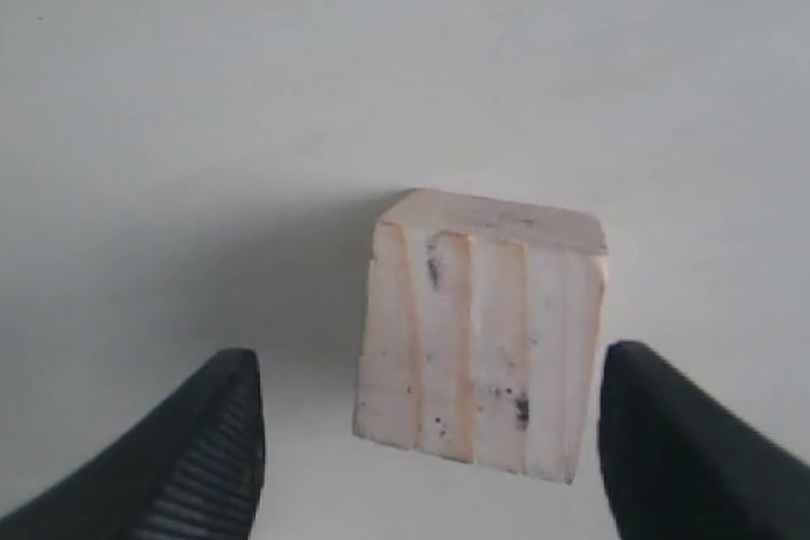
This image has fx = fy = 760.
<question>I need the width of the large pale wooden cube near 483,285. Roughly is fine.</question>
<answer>48 millimetres.</answer>
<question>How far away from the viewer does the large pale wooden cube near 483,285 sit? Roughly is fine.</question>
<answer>159 millimetres.</answer>
